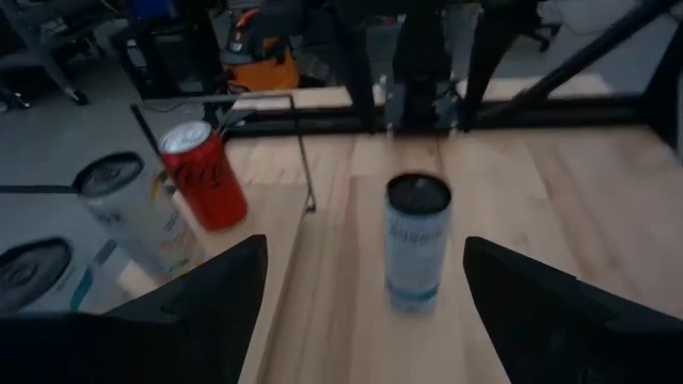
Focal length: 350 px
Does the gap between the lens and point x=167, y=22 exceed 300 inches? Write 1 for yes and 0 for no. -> 0
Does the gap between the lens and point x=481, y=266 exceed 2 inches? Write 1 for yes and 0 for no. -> 1
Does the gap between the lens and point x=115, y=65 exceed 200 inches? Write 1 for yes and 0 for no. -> 0
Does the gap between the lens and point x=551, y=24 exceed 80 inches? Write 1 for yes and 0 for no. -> 1
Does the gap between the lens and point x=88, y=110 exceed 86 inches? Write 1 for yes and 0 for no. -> 1
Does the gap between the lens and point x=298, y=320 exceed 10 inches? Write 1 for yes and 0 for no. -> 1
